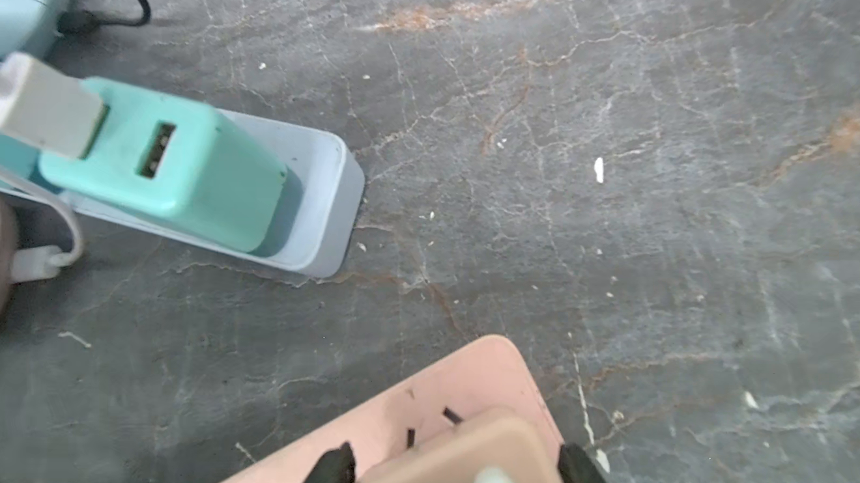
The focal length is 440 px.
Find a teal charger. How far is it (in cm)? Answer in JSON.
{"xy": [171, 165], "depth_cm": 9.5}
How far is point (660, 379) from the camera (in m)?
0.139
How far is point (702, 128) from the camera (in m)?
0.157
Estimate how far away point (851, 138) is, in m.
0.150
